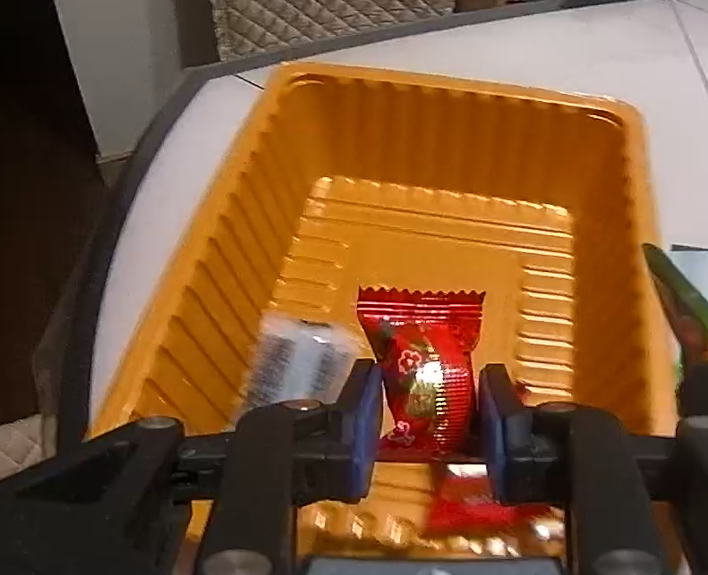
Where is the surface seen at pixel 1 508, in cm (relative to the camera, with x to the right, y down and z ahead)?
(-4.4, 2.8, 7.1)

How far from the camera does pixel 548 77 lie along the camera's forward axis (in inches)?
18.97

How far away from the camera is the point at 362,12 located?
3.599ft

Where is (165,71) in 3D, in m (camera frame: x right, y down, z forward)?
(-0.422, -0.458, 1.364)

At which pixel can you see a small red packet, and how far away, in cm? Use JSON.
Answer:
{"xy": [469, 499], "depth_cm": 25.4}

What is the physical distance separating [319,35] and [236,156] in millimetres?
863

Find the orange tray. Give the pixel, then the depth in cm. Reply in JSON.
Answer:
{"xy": [630, 222], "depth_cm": 29.9}

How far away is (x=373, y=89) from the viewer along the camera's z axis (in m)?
0.369

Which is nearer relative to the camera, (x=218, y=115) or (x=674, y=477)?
(x=674, y=477)

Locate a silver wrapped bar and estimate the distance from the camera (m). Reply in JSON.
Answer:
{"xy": [294, 360], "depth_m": 0.303}

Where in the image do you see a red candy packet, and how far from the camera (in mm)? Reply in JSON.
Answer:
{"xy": [429, 365], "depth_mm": 153}

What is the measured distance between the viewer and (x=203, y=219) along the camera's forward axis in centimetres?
30.3

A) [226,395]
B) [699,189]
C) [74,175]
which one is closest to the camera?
[226,395]

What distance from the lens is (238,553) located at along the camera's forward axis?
0.068m

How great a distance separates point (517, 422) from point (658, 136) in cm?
39.8

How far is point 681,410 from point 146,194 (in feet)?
1.139

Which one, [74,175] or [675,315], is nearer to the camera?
[675,315]

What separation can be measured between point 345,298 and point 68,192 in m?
1.352

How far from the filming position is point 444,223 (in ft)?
1.259

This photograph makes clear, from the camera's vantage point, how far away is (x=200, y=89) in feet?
1.580

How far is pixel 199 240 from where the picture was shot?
11.65 inches
